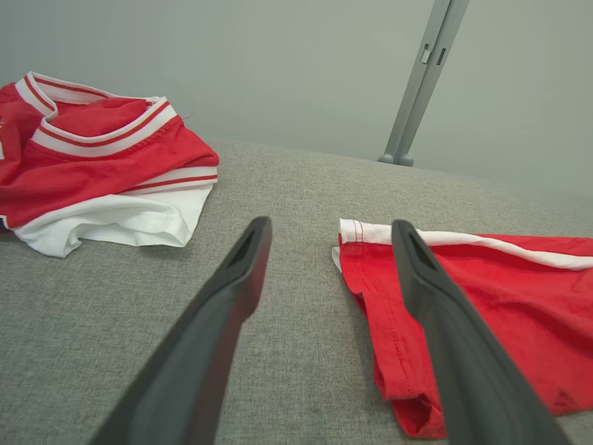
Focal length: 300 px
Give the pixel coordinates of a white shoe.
Not found.
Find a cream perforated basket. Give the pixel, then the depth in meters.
Cream perforated basket not found.
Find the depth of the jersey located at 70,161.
0.22 m.
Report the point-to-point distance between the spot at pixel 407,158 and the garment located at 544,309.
0.55 m.
